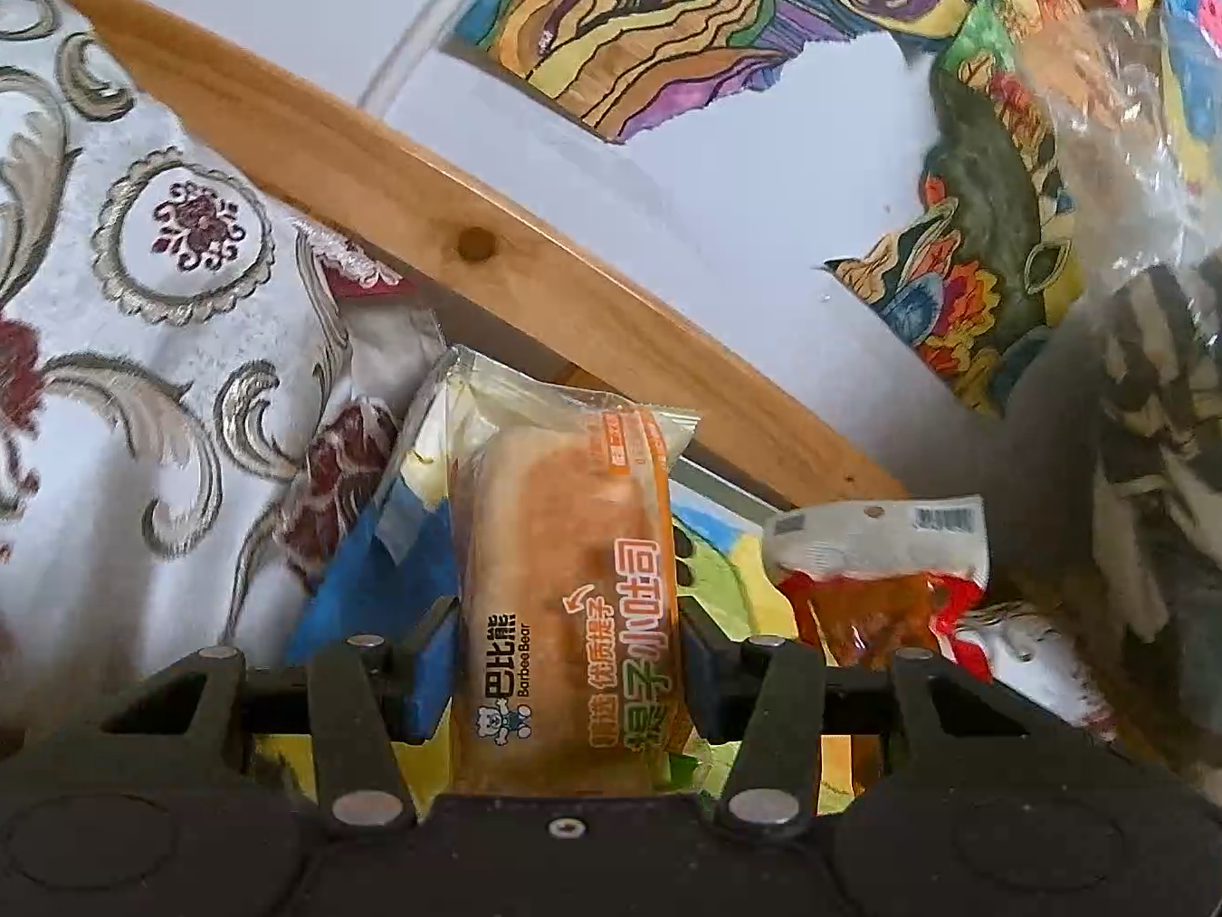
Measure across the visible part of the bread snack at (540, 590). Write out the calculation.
Actual size ≈ 4.5 cm
Opposite edges: (462, 591), (673, 590)
Size in pixels = √((673 − 462)² + (591 − 590)²) = 211 px
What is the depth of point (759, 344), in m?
0.457
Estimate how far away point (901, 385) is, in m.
0.488
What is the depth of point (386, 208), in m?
0.318
